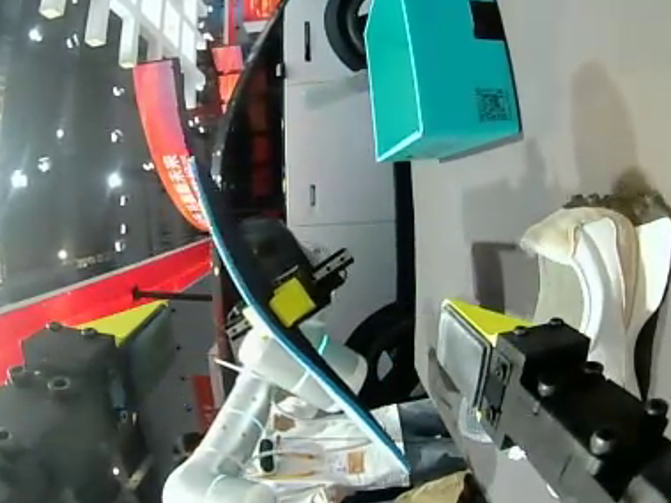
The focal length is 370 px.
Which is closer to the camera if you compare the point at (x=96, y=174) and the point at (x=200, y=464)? The point at (x=200, y=464).
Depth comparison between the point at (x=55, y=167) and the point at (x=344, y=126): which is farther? The point at (x=55, y=167).
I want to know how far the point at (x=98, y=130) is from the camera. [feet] 18 feet.
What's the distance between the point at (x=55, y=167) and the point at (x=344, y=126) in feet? 17 feet.
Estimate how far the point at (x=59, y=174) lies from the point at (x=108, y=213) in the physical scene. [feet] 5 feet.
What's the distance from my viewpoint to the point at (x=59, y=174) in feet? 16 feet.
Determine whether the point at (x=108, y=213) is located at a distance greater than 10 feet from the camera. Yep.
